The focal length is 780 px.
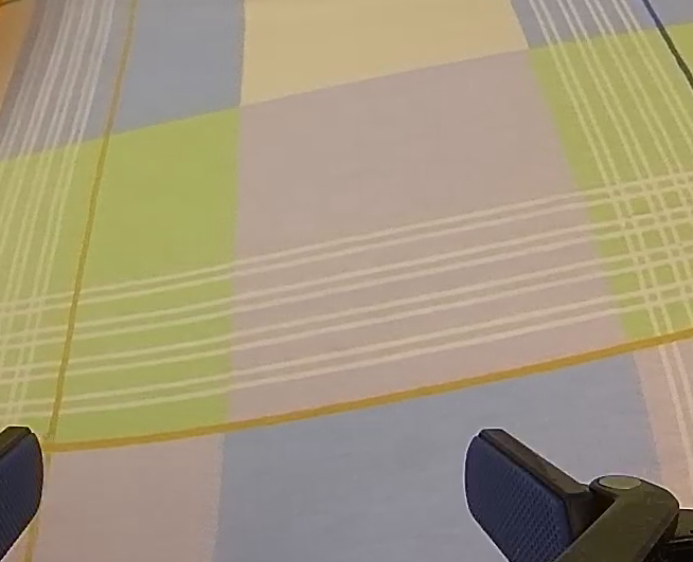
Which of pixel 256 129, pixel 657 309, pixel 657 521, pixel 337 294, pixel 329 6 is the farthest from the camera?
pixel 329 6

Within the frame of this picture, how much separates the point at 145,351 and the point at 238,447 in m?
0.061

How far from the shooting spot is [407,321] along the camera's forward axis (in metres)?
0.299

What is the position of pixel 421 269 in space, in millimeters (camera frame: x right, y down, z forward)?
(29, -4, 312)

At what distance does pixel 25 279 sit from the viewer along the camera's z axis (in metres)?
0.343

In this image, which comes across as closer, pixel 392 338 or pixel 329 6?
pixel 392 338

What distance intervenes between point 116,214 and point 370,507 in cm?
18.8

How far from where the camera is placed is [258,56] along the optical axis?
0.411 metres

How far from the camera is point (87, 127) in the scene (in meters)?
0.402

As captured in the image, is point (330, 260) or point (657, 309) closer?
point (657, 309)

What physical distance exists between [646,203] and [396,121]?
0.400ft

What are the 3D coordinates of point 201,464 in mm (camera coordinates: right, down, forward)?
(-51, 66, 276)

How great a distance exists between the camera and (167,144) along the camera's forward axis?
0.381m

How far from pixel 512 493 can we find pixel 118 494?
19.3 cm

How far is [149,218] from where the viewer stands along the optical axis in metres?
0.353

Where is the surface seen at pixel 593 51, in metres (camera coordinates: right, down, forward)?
(0.125, -0.112, 0.371)

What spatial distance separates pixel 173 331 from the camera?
1.026ft

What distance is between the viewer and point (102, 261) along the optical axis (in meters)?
0.342

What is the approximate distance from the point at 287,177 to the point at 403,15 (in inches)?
5.01

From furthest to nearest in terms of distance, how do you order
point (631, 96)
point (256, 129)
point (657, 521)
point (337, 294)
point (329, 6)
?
point (329, 6) → point (256, 129) → point (631, 96) → point (337, 294) → point (657, 521)

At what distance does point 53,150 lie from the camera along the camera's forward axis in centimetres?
39.5

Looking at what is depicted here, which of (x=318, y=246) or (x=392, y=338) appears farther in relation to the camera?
(x=318, y=246)

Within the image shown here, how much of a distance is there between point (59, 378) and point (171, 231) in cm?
8.3
